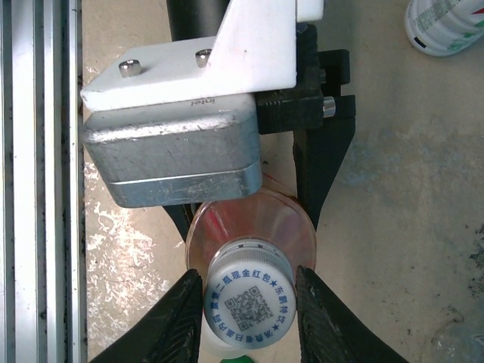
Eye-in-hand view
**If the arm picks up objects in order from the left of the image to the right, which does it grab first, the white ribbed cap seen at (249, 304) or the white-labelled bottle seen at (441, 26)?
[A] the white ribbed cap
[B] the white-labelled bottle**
[A] the white ribbed cap

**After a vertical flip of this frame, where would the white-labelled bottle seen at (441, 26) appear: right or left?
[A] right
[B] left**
[A] right

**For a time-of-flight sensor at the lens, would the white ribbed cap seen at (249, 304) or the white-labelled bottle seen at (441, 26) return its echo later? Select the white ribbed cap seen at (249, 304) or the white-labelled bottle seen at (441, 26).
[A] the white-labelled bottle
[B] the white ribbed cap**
[A] the white-labelled bottle

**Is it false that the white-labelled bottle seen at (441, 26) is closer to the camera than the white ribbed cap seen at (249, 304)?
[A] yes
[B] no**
[A] yes

